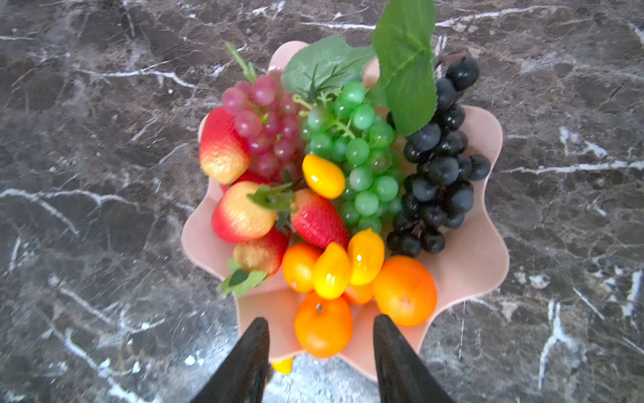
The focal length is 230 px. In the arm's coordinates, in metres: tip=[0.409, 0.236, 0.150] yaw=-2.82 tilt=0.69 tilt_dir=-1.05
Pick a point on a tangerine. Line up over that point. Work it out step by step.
Tangerine: at (322, 329)
Spot straight below the gripper: (334, 296)
Error right in the image ≈ -0.008 m
Error up in the image ≈ -0.021 m
Image right, in the arm's axes = (cos(yaw), sin(yaw)) = (cos(-2.82), sin(-2.82)) = (-0.949, -0.316)
Image up, in the arm's axes = (-sin(yaw), cos(yaw)) = (0.316, -0.949)
Move = error right × image right + error up × image up = -0.008 × (-0.949, -0.316) + (-0.021) × (0.316, -0.949) = (0.001, 0.022) m
Target = tip + move = (0.409, 0.236) + (0.001, 0.022) = (0.410, 0.258) m
Length of the move = √(0.001² + 0.022²) = 0.022 m
Lined up before moving (within 0.02 m)? 0.022 ≥ 0.02, so no
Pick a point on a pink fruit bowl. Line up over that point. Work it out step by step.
Pink fruit bowl: at (470, 265)
Spot straight below the gripper: (334, 296)
Error right in the image ≈ 0.097 m
Error up in the image ≈ 0.018 m
Image right, in the arm's axes = (cos(yaw), sin(yaw)) = (cos(-2.82), sin(-2.82)) = (-0.949, -0.316)
Image up, in the arm's axes = (-sin(yaw), cos(yaw)) = (0.316, -0.949)
Move = error right × image right + error up × image up = 0.097 × (-0.949, -0.316) + 0.018 × (0.316, -0.949) = (-0.086, -0.048) m
Target = tip + move = (0.409, 0.236) + (-0.086, -0.048) = (0.323, 0.188) m
Length of the move = √((-0.086)² + (-0.048)²) = 0.098 m
Lined up before moving (within 0.02 m)? 0.098 ≥ 0.02, so no
